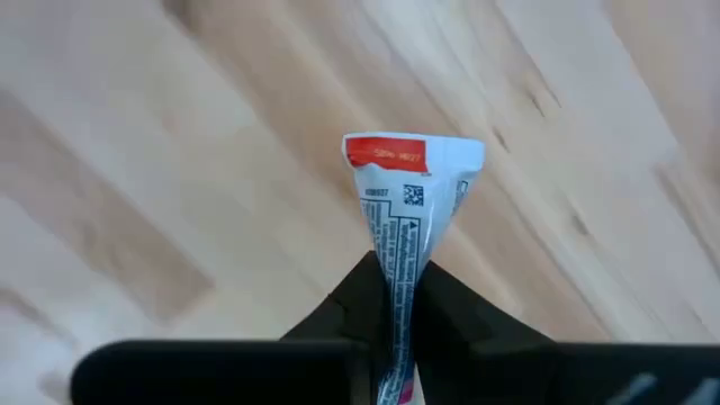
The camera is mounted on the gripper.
Need to know the nearer one: pixel <41, 305> or the white tube at <407, 203>.
The white tube at <407, 203>.
i need the depth for pixel <191, 18>
Approx. 18.8cm.
Depth reading at pixel <267, 28>?
Approx. 19.1cm.
Give me the depth of pixel <665, 33>.
Approx. 20.1cm.
distance camera pixel <556, 69>
Approx. 20.3cm.
Give the depth of pixel <231, 271> relative to the camera.
Approx. 22.3cm.
